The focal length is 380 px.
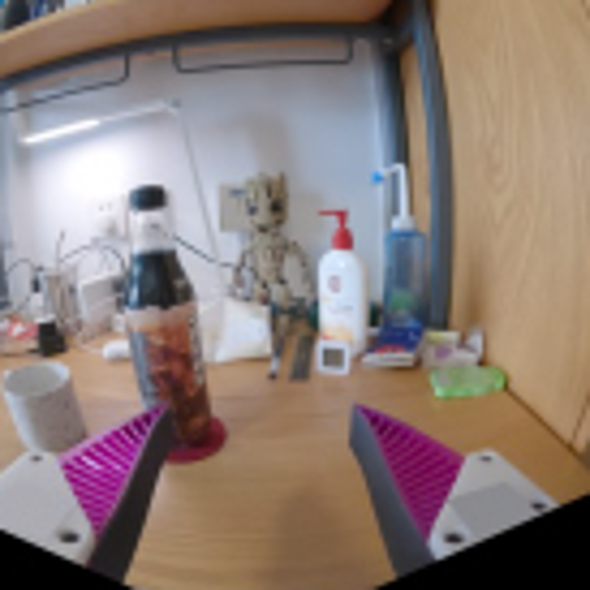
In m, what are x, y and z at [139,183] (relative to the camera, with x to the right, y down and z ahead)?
(-0.302, -0.217, 0.670)

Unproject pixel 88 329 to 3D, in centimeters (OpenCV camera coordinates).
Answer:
(-36.5, 6.9, 59.9)

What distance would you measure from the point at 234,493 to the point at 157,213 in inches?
9.55

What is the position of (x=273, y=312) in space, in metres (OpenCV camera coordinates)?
(-0.035, 0.028, 0.614)

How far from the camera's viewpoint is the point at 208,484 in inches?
11.32

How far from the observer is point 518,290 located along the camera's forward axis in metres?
0.376

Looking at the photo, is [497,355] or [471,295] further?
[471,295]

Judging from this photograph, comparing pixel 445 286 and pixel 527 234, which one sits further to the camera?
pixel 445 286

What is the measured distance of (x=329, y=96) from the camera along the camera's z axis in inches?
25.85

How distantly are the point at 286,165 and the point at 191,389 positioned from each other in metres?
0.502

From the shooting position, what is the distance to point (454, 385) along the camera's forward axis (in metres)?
0.399

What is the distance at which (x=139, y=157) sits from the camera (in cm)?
65.6

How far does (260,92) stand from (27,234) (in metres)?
0.591

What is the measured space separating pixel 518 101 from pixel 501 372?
0.314 meters

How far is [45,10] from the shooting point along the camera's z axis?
14.84 inches

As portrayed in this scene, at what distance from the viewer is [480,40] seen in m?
0.341

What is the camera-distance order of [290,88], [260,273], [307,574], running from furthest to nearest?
[290,88], [260,273], [307,574]

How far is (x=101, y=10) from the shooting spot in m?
0.361

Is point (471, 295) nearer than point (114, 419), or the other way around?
point (114, 419)

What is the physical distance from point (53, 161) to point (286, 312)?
579 mm

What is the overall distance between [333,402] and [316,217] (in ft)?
1.335

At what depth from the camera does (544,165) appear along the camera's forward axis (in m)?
0.298

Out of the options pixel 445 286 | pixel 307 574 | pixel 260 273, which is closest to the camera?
pixel 307 574
